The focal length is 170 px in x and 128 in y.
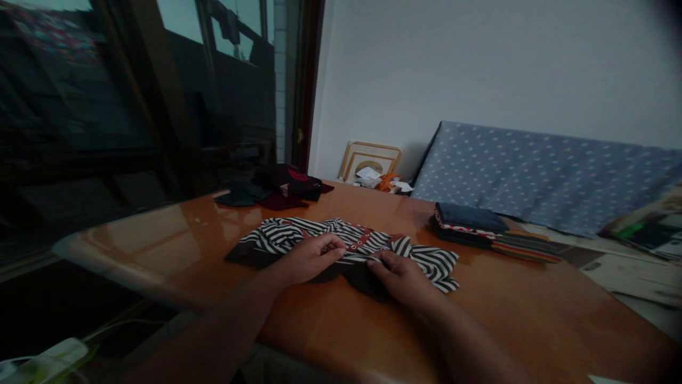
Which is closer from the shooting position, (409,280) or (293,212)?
(409,280)

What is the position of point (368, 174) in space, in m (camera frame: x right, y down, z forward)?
(0.226, -0.267, 1.499)

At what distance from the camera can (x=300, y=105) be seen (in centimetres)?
121.7

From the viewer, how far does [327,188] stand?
826mm

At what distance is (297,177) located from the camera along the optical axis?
0.649m

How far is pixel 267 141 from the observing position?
6.396 ft

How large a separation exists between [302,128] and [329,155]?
0.405 metres

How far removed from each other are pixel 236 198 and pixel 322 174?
1232 millimetres

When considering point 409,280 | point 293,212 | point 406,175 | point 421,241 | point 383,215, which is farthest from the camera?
point 406,175

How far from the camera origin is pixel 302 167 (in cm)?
150.0

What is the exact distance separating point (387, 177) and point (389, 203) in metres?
0.749

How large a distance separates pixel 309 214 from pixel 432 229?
1.435ft

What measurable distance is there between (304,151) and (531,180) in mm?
1658

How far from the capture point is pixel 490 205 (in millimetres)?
1300

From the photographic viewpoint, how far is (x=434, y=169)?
125.8 centimetres

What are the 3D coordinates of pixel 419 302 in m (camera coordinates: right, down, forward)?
(0.112, 0.204, 0.248)

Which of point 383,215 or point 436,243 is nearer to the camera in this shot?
point 436,243

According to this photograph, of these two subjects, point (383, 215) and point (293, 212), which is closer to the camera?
point (293, 212)

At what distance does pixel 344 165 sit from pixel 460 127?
94.3cm

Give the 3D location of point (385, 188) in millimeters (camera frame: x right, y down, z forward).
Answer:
(333, -84, 1331)

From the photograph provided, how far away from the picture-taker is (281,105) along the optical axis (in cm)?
127.4

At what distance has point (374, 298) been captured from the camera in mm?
300

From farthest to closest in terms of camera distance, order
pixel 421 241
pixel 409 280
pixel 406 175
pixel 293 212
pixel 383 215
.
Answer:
pixel 406 175, pixel 383 215, pixel 293 212, pixel 421 241, pixel 409 280
